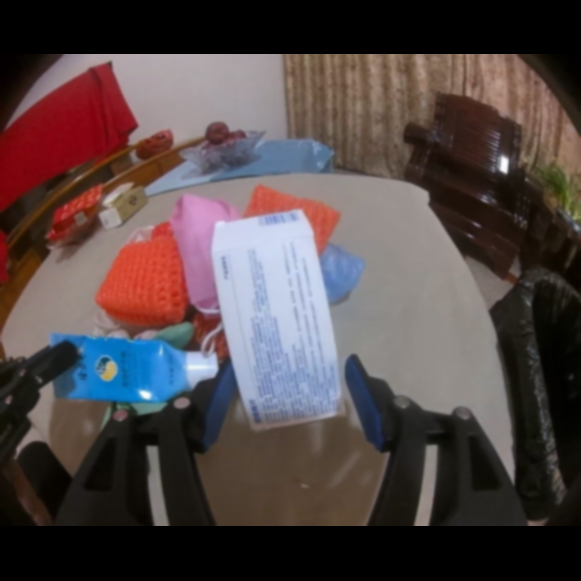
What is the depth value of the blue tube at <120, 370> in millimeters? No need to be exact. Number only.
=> 111
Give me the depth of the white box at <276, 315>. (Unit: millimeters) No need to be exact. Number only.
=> 106
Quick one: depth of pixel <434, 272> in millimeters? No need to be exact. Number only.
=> 209
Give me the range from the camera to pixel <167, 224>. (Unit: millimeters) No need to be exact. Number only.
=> 209
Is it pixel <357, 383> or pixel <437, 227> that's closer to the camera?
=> pixel <357, 383>
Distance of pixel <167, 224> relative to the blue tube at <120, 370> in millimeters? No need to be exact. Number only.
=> 164
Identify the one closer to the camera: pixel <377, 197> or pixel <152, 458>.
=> pixel <152, 458>
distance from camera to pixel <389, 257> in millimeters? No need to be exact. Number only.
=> 229
